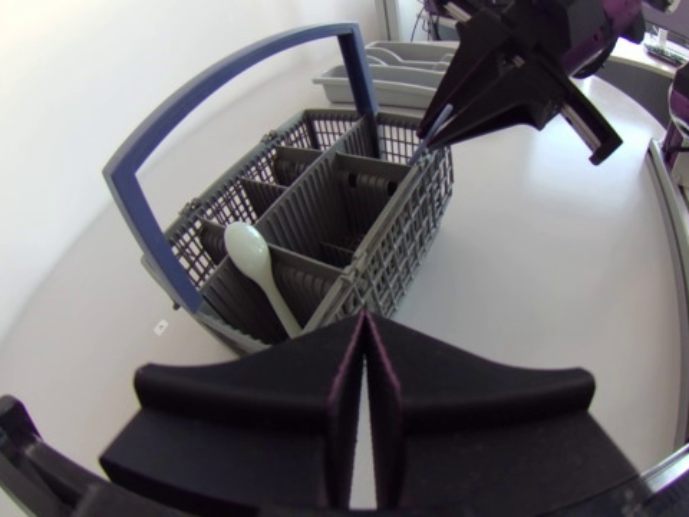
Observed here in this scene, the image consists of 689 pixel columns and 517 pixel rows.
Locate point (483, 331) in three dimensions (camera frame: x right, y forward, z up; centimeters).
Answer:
(11.3, 24.8, -6.2)

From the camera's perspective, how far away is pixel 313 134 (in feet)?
1.018

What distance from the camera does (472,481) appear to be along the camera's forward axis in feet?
0.103

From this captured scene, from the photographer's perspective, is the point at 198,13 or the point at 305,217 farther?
the point at 198,13

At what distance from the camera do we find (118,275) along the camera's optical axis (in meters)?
0.384

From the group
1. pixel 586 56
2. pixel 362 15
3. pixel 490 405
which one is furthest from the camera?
pixel 362 15

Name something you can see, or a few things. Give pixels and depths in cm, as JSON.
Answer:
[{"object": "organizer", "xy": [381, 65], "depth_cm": 54.4}]

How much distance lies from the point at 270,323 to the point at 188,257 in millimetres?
81

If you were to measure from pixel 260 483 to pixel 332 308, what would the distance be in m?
0.127

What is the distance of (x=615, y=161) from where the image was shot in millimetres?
340

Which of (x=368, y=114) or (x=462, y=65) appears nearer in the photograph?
(x=462, y=65)

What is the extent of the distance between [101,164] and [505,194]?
69.6 centimetres

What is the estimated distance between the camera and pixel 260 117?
610mm

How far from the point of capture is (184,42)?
21.44 inches

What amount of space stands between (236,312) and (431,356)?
162 mm

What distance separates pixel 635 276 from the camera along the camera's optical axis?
23.2 cm

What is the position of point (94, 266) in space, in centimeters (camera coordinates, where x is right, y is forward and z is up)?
(-40.3, 41.1, -2.1)

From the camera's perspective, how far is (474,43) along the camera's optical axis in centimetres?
15.5
